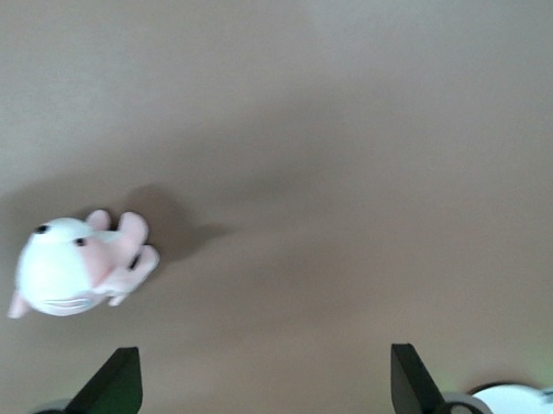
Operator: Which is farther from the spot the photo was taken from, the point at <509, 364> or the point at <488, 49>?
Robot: The point at <509, 364>.
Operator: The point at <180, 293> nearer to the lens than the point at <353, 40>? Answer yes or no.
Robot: No.
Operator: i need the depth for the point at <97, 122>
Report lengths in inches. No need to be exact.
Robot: Around 23 inches.
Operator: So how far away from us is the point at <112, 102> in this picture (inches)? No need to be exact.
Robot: Around 22 inches.
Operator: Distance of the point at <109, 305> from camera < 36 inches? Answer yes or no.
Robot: Yes.
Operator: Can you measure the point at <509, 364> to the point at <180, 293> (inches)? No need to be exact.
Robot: Around 20 inches.
